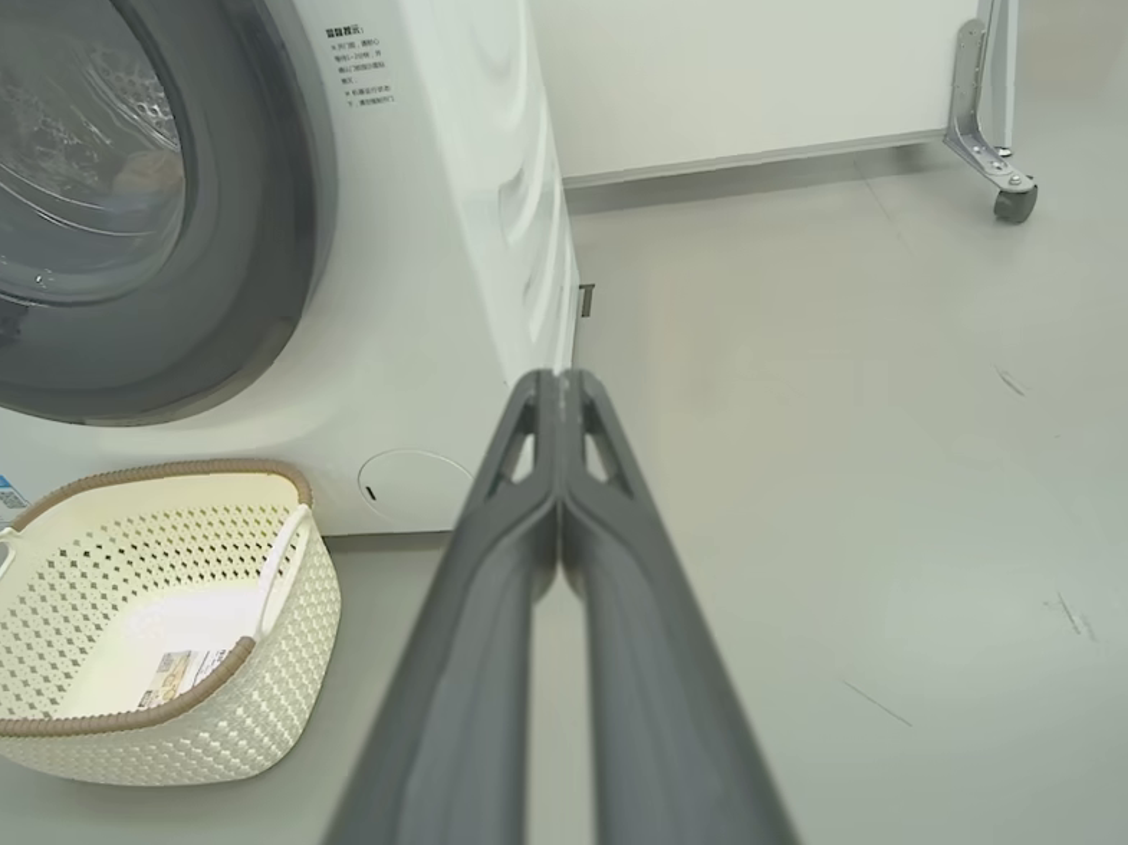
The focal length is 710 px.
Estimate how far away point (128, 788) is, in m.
0.56
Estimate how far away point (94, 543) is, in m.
0.66
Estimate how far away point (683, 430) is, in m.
0.77
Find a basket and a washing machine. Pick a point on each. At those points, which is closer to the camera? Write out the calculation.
Basket: at (125, 667), depth ≈ 64.0 cm
Washing machine: at (81, 71), depth ≈ 46.3 cm
Compare the depths: 46.3 < 64.0
Closer to the camera: washing machine
